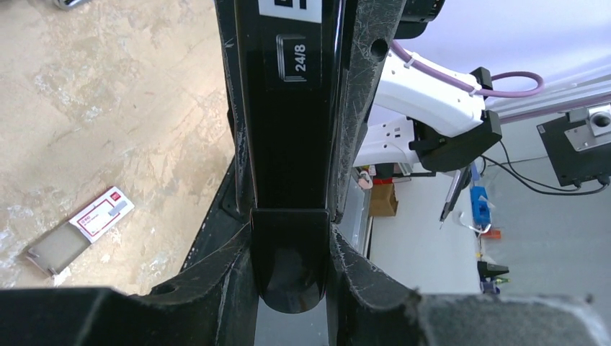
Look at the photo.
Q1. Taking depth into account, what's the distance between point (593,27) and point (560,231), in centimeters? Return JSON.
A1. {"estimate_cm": 238.8}

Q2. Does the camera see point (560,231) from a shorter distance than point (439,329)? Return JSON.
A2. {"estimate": false}

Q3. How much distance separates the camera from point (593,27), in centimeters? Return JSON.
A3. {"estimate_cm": 58.3}

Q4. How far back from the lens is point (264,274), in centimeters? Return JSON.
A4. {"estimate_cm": 12.0}

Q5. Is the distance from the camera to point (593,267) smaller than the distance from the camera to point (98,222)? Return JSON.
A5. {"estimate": false}

